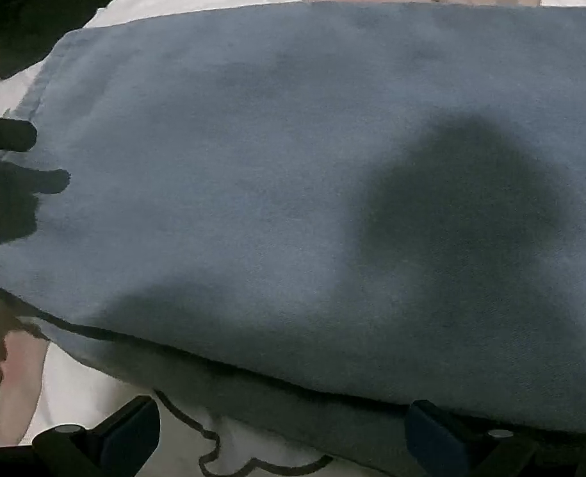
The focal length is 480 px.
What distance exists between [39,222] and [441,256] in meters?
0.224

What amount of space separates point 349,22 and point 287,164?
10.6cm

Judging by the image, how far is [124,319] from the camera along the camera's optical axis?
0.726 feet

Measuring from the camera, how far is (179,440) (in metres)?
0.218

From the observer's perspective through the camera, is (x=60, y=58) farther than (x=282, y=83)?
Yes

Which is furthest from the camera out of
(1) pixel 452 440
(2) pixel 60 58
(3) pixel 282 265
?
(2) pixel 60 58

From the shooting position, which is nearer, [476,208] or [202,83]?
[476,208]

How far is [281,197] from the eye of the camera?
0.225 metres

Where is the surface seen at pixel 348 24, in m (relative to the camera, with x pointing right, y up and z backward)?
(0.032, 0.129, -0.265)

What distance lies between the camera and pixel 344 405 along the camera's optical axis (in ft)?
0.620

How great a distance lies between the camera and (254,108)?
25.6 cm

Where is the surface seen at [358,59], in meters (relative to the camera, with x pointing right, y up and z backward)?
(0.036, 0.101, -0.253)

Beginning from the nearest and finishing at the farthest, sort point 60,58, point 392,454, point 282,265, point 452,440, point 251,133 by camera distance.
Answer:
point 452,440 < point 392,454 < point 282,265 < point 251,133 < point 60,58

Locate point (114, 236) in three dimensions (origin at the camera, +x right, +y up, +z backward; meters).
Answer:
(-0.095, 0.003, -0.242)

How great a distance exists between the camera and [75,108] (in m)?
0.291

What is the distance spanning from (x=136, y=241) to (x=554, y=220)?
7.80 inches

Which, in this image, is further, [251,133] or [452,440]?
[251,133]

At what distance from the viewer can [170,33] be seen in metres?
0.296

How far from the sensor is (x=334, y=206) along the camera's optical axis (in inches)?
8.46

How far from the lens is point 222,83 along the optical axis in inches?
10.50

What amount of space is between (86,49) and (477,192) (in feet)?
0.927

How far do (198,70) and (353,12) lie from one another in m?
0.099

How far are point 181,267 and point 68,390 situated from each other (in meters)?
0.120
